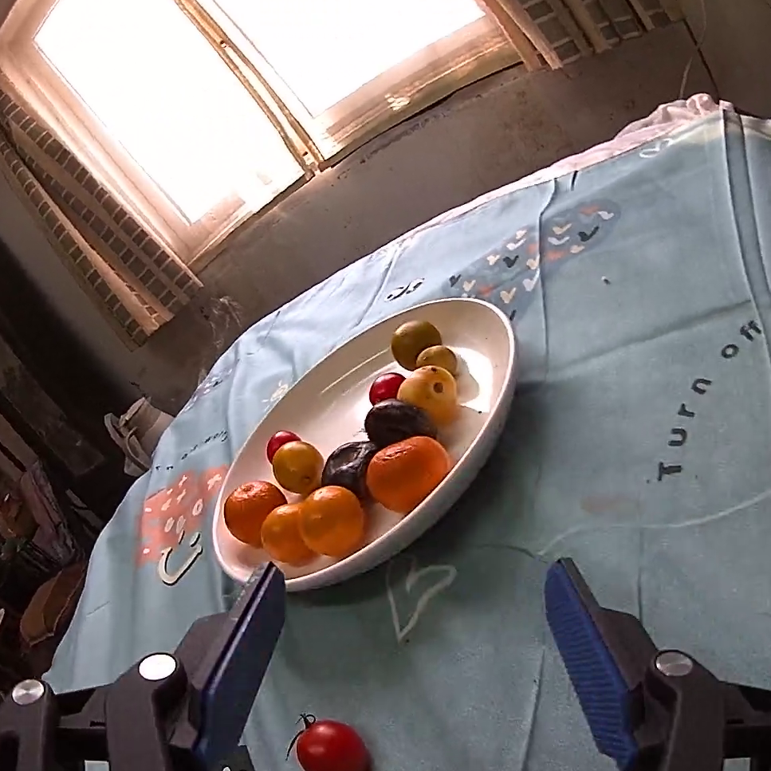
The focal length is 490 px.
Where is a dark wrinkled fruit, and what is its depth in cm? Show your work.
Location: (392, 422)
Endpoints: (365, 427), (428, 415)
Apparent size = sqrt((428 - 365)**2 + (427 - 415)**2) = 64 px
Physical size ~ 3.9 cm
Depth = focal length * physical size / apparent size = 490 * 3.9 / 64 = 29.9 cm
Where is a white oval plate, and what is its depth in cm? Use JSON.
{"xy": [326, 407], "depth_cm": 41.9}
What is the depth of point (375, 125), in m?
0.918
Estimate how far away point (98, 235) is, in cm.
104.0
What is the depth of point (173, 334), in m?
1.395
